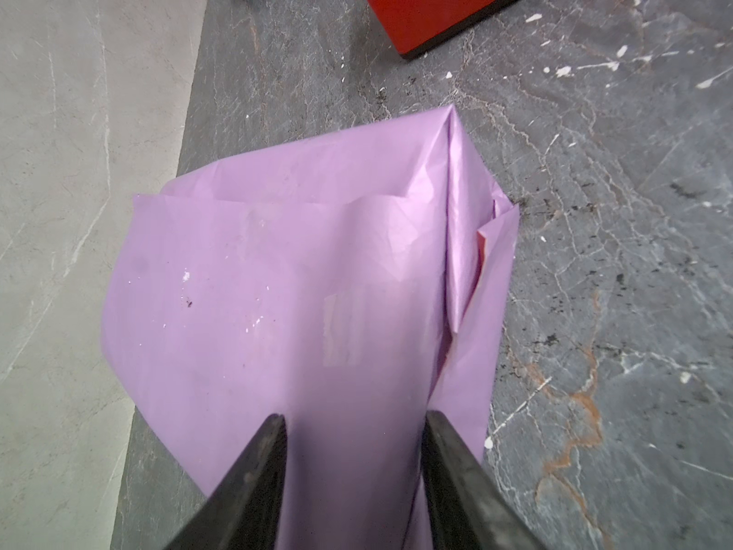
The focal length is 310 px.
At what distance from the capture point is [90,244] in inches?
13.69

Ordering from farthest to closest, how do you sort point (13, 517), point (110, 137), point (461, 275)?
point (110, 137) → point (13, 517) → point (461, 275)

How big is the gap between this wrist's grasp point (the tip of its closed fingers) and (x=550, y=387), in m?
0.080

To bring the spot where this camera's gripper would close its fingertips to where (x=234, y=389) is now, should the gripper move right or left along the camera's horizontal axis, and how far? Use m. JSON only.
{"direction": "left", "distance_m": 0.045}

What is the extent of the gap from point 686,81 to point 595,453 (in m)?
0.131

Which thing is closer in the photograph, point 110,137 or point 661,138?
point 661,138

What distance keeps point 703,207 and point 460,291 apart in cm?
9.6

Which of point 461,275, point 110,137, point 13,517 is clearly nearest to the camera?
point 461,275

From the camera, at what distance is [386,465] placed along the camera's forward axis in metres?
0.077

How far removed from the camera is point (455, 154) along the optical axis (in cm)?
8.3

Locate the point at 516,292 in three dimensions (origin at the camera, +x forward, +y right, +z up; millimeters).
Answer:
(136, 65, -7)

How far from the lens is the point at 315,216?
10.5 centimetres

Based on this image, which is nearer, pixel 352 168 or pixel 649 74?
pixel 352 168

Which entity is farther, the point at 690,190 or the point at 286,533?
the point at 690,190

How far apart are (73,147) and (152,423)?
0.380 meters

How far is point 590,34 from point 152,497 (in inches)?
16.86

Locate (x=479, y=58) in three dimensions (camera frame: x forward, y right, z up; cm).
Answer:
(16.8, 6.2, 11.2)

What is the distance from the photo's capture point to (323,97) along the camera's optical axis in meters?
0.244

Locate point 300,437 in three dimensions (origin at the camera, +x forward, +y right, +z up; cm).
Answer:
(9.1, -2.0, -4.4)

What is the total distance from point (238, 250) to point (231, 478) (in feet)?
0.277

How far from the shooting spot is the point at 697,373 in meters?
0.102

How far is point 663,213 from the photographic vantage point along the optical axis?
11.3cm

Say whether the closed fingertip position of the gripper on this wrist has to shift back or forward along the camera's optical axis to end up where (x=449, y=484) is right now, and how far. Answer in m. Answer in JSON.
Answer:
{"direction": "back", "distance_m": 0.024}

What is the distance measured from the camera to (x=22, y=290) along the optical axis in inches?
11.81

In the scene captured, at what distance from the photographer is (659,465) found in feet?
0.340

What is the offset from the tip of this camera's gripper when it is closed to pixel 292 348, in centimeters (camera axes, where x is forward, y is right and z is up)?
(0.6, -2.0, 2.4)

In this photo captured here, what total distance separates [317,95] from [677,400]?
0.881 feet
